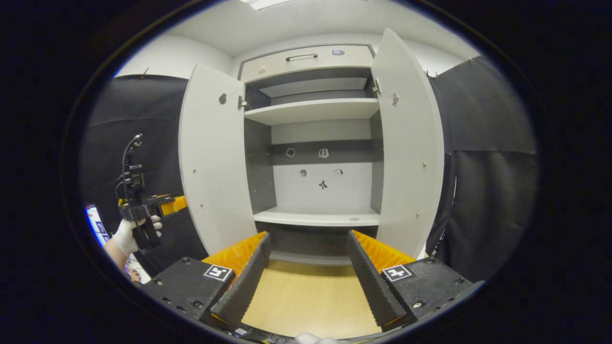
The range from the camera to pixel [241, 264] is 0.086 m.
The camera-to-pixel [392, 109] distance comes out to 0.303 m.
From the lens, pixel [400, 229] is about 0.296 m away.
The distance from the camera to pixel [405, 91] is 0.209 m.
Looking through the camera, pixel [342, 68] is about 0.395 m away.
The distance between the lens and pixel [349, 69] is 0.397 m.
